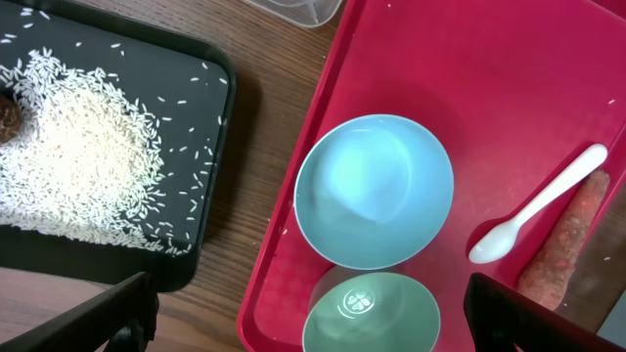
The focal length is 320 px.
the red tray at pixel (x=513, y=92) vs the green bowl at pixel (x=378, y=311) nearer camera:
red tray
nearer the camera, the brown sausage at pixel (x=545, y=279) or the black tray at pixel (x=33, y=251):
black tray
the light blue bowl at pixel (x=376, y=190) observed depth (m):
0.279
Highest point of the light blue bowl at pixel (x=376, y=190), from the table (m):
0.046
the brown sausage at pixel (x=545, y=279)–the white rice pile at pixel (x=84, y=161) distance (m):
0.411
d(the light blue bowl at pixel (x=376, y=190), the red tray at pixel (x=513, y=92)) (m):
0.145
